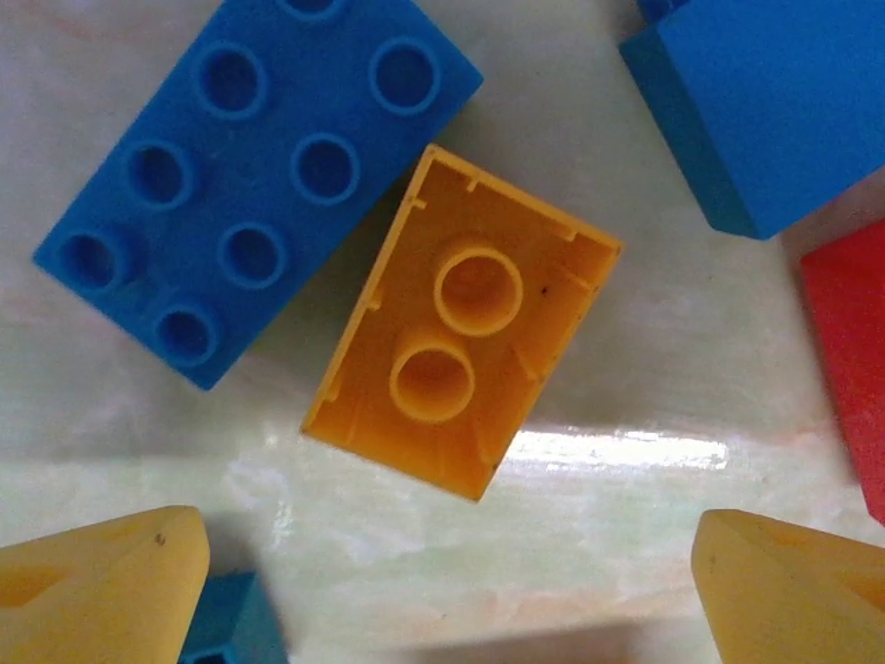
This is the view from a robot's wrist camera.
For a straight-on approach to the blue brick at (256, 180), shift the end effector 27 mm to the left and 54 mm up.
In the plane at right angles to the fingers, the tool must move to align with the upside-down orange brick at (461, 323) by 2 mm to the right and 32 mm up.
To point right at the red brick at (846, 360), I need to shift 75 mm to the right and 18 mm up.
